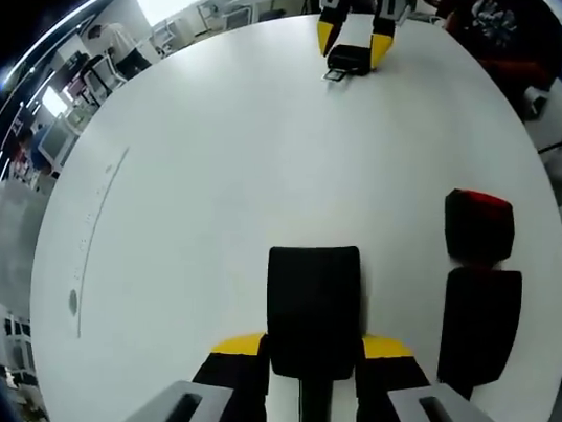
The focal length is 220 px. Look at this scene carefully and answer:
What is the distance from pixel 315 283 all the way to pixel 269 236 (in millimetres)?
63

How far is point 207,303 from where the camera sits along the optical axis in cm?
14.6

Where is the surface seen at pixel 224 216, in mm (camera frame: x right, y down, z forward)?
(-45, 4, 171)

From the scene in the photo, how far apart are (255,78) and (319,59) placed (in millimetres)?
88

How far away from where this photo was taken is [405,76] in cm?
19.8

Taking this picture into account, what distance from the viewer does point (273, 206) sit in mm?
163

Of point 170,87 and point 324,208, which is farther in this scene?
point 170,87

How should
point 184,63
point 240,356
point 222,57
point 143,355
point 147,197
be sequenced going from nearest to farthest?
point 240,356, point 143,355, point 147,197, point 222,57, point 184,63

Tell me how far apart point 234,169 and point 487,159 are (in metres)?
0.234

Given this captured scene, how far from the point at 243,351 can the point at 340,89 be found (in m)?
0.239

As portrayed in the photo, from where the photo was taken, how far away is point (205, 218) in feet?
0.574

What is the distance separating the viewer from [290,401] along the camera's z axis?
0.104m

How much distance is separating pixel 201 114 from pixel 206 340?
0.239m

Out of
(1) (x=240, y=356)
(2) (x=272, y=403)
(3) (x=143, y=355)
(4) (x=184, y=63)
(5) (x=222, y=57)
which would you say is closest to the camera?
(1) (x=240, y=356)

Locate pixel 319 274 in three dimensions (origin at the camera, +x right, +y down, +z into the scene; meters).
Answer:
(0.018, 0.030, 0.100)

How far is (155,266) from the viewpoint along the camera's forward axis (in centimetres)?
17.0

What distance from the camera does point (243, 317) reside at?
135 millimetres

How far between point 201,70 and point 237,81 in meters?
0.119

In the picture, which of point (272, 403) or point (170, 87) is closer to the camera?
point (272, 403)

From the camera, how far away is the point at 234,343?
0.281 feet

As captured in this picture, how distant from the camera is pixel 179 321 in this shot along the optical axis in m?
0.145

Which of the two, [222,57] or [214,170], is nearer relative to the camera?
[214,170]

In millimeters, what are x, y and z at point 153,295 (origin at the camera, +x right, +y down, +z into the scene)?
(-113, 70, 159)
